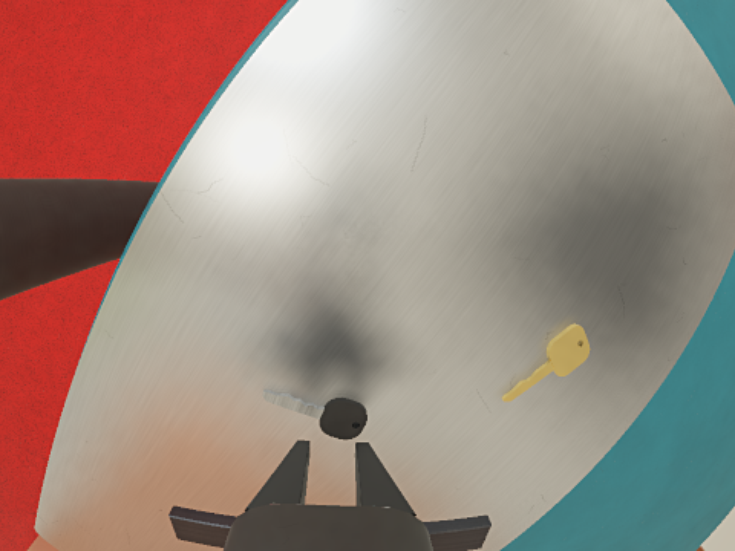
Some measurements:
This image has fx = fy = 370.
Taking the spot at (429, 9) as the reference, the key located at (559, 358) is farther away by 3.9 centimetres.
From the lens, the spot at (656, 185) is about 16.6 centimetres away.
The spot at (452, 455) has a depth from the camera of 18.9 centimetres.
